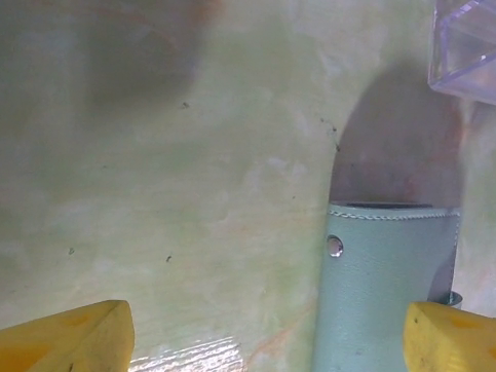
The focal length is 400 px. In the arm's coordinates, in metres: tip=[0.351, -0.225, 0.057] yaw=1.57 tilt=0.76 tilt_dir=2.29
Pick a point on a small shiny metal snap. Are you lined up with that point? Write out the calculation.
Small shiny metal snap: at (335, 245)
Spot straight below the gripper: (192, 258)
Error right in the image ≈ 0.054 m
Error up in the image ≈ 0.000 m
Image right, in the arm's axes = (cos(yaw), sin(yaw)) = (cos(1.57), sin(1.57)) = (0.001, 1.000)
Image up, in the arm's axes = (-sin(yaw), cos(yaw)) = (-1.000, 0.001)
Move = error right × image right + error up × image up = 0.054 × (0.001, 1.000) + 0.000 × (-1.000, 0.001) = (0.000, 0.054) m
Goal = tip + move = (0.351, -0.225) + (0.000, 0.054) = (0.351, -0.171) m
Distance to move = √(0.000² + 0.054²) = 0.054 m
Lined up (within 0.02 m)? 0.054 ≥ 0.02, so no
